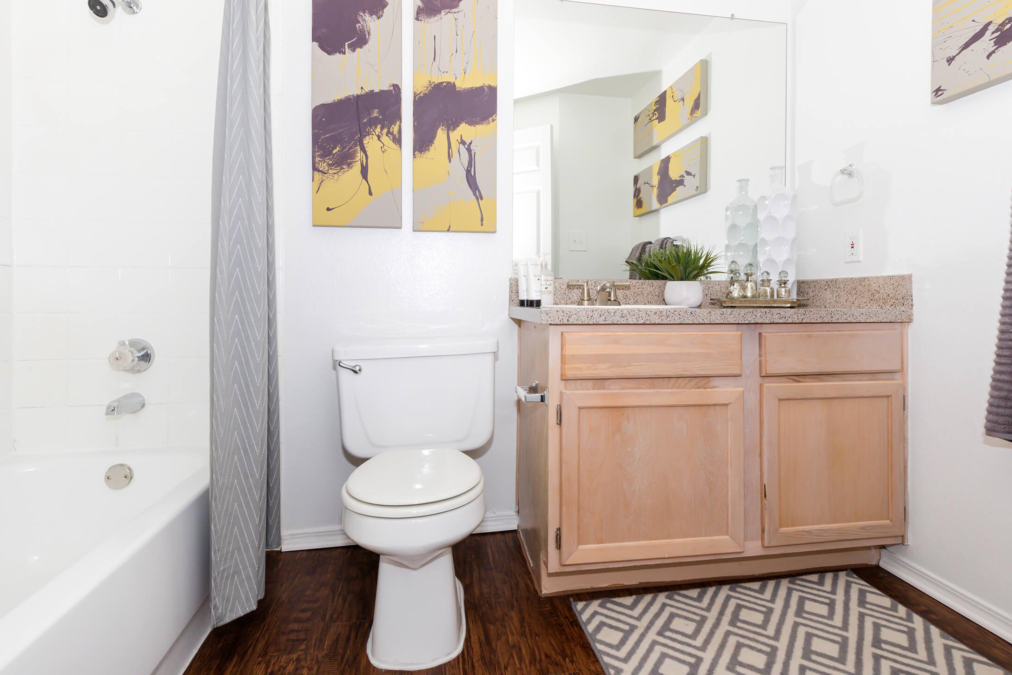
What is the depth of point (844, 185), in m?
1.777
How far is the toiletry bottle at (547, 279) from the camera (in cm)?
171.9
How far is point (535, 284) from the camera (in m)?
1.729
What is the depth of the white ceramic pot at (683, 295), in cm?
177.7
